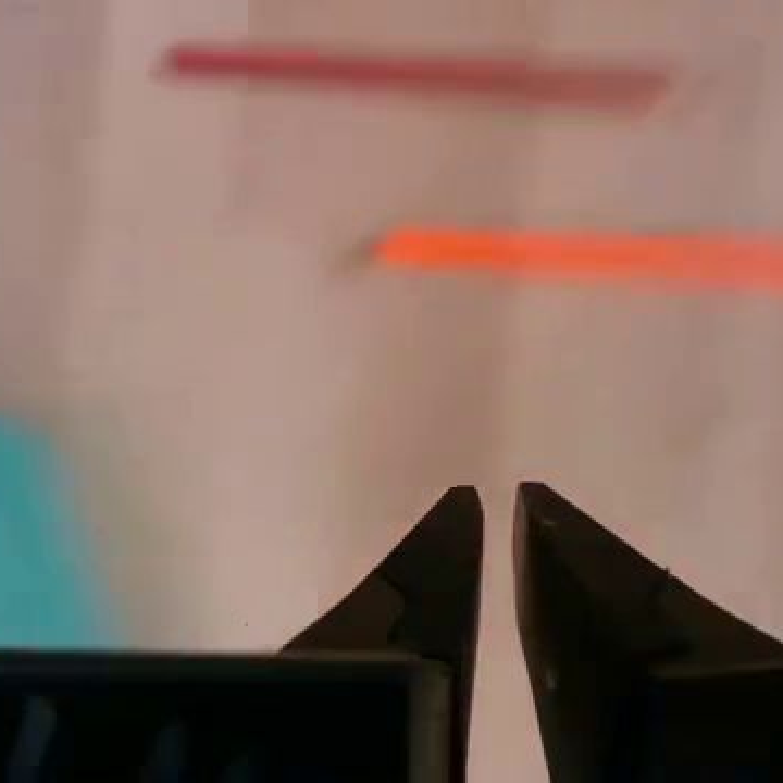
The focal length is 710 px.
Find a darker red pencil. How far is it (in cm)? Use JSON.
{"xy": [599, 85], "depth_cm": 24.0}
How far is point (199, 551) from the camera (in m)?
0.23
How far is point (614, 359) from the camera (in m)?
0.24
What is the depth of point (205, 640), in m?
0.23
